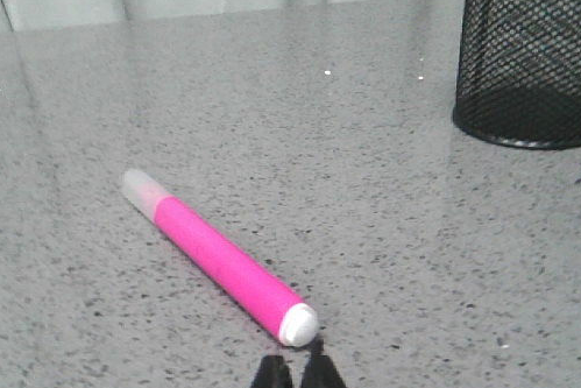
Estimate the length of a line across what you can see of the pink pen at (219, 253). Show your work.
Real size ≈ 1.5 cm
Edge pixels: (205, 270), (232, 241)
Apparent size = √((232 − 205)² + (270 − 241)²) = 40 px
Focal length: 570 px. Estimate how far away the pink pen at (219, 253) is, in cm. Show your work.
Depth = focal length × real size / apparent size = 570 × 1.5 / 40 = 21.4 cm
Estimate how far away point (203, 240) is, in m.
0.22
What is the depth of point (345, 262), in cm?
22.4
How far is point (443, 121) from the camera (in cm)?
32.5
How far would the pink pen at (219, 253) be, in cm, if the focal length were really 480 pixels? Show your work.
Depth = focal length × real size / apparent size = 480 × 1.5 / 40 = 18.0 cm
